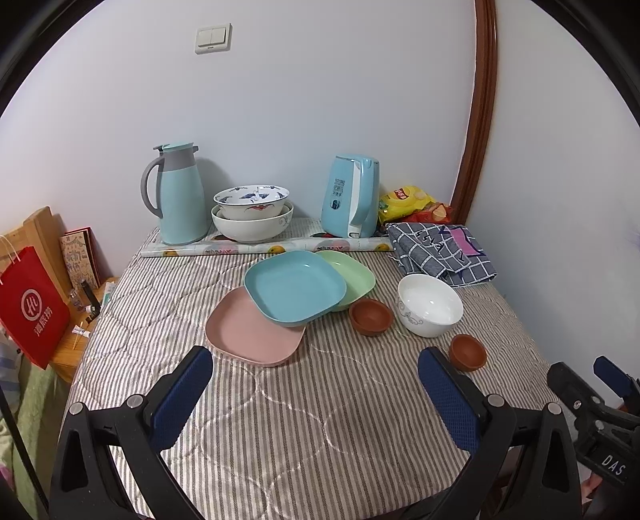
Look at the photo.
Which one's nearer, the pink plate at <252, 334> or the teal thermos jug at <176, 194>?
The nearer to the camera, of the pink plate at <252, 334> and the teal thermos jug at <176, 194>, is the pink plate.
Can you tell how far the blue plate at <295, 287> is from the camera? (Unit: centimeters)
The blue plate at <295, 287> sits 39.8 cm from the camera.
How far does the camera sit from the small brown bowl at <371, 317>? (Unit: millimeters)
In camera coordinates, the small brown bowl at <371, 317> has a depth of 400 mm.
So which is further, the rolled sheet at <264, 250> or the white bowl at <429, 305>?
For the rolled sheet at <264, 250> versus the white bowl at <429, 305>, the deeper object is the rolled sheet.
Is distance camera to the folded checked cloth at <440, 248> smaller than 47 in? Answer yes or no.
Yes.
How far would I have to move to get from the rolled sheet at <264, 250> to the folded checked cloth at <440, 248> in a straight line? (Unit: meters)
The direct distance between the rolled sheet at <264, 250> and the folded checked cloth at <440, 248> works out to 0.416 m.
